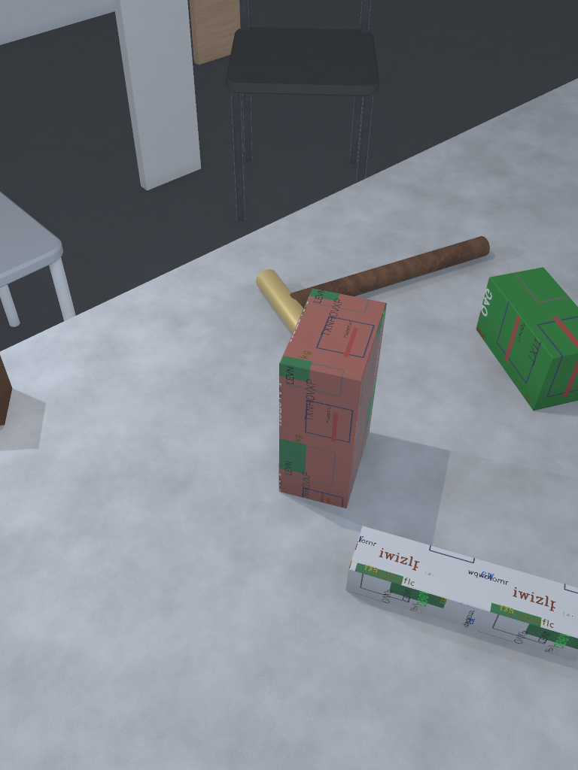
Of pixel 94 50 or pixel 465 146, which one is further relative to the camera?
pixel 94 50

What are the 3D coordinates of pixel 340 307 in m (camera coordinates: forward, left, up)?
(0.611, -0.042, 0.063)

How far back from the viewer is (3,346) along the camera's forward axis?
2018 mm

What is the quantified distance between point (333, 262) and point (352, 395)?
394 mm

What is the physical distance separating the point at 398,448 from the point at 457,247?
0.311 meters

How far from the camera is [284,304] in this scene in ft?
2.729

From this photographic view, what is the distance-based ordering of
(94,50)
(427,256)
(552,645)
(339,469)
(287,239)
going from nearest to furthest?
(552,645) → (339,469) → (427,256) → (287,239) → (94,50)

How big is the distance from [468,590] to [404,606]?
5.5 cm

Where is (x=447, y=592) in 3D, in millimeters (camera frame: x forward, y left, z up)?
(578, -122, -160)

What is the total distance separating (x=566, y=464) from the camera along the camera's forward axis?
711mm

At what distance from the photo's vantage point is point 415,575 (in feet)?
1.928

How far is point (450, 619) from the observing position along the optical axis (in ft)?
1.951

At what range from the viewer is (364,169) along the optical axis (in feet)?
7.537

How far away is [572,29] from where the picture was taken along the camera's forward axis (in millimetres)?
3605

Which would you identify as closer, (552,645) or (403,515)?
(552,645)

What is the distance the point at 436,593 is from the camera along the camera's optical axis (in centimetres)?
57.7

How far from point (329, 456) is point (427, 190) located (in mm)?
557
